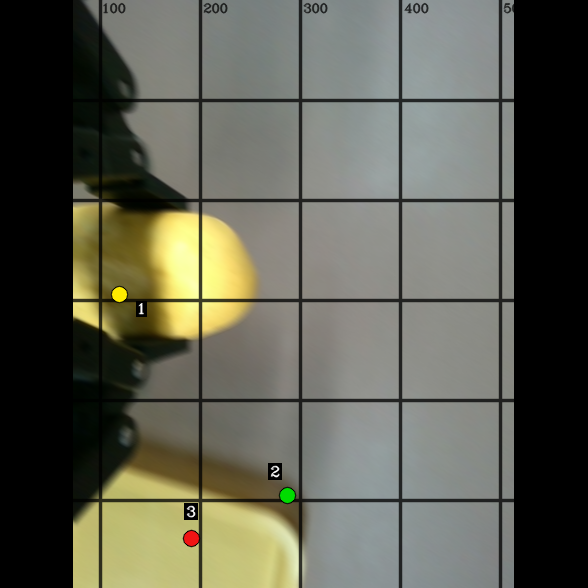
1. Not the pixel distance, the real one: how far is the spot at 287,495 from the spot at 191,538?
Around 9.4 cm.
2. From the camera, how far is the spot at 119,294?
Around 12.2 cm.
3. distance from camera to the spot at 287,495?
Around 29.1 cm.
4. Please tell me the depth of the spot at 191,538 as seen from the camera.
Around 30.3 cm.
